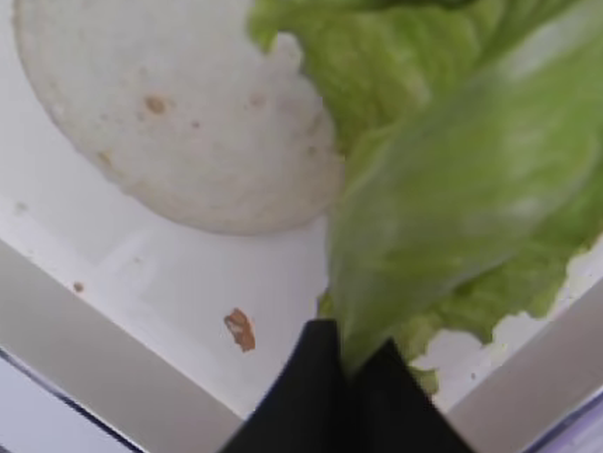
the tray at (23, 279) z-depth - 8.0 inches
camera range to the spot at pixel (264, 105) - 6.4 inches
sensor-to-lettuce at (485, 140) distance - 3.5 inches
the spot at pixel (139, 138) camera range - 6.7 inches
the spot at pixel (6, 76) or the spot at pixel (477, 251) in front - the spot at pixel (477, 251)
